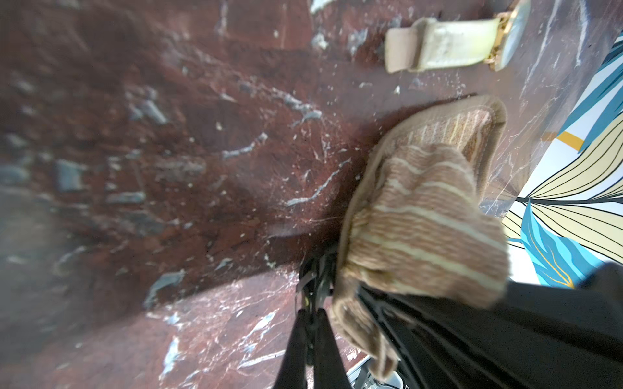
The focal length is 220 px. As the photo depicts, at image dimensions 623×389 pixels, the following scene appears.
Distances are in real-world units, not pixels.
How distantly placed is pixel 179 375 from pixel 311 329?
0.07 metres

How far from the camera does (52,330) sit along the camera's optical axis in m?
0.06

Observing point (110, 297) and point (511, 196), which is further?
point (511, 196)

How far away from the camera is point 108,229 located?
0.200 feet

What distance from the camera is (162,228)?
2.72 inches

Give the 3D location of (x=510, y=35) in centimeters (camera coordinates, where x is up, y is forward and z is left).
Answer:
(7.6, 11.1, -10.1)

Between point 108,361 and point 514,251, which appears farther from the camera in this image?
point 514,251

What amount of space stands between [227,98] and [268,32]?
0.02 meters

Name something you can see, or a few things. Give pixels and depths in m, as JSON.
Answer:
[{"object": "watch", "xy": [448, 44], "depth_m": 0.085}, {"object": "cloth", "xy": [421, 222], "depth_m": 0.078}, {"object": "marble", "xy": [169, 169], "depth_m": 0.063}]

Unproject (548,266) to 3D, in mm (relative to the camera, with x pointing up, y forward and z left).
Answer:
(-135, 432, -473)

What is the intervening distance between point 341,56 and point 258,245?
77mm

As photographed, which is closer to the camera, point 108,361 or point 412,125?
point 108,361

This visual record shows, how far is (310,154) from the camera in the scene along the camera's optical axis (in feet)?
0.29

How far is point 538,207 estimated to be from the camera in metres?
0.43

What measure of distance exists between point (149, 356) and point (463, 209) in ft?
0.44

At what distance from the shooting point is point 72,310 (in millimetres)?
65

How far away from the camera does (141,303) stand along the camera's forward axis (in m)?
0.08

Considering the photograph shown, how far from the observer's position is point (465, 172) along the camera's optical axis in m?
0.09
